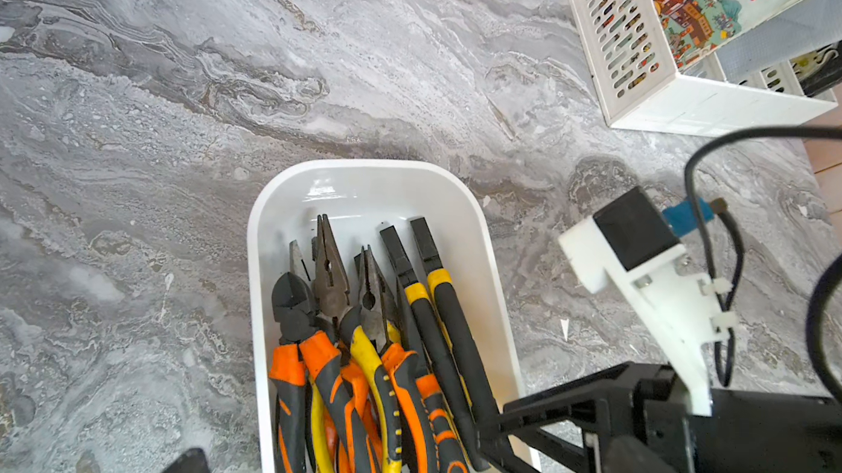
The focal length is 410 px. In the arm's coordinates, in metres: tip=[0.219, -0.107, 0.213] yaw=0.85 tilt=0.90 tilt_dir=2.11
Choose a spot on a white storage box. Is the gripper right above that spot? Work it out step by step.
White storage box: at (370, 193)
Where the gripper would land: (310, 422)
Gap right in the picture ≈ 0.034 m
Gap up in the picture ≈ 0.148 m
Picture right, in the arm's axes = (cos(yaw), sin(yaw)) = (cos(0.85), sin(0.85)) = (0.660, 0.751)
Picture up, in the arm's axes = (-sin(yaw), cos(yaw)) = (-0.751, 0.660)
Move = gap right * picture right + gap up * picture up = 0.034 * (0.660, 0.751) + 0.148 * (-0.751, 0.660) = (-0.089, 0.123) m
New position = tip + move = (0.219, -0.107) + (-0.089, 0.123) = (0.130, 0.016) m
Distance to move = sqrt((-0.089)^2 + 0.123^2) = 0.152 m
Lined up (within 0.02 m)? 0.152 >= 0.02, so no
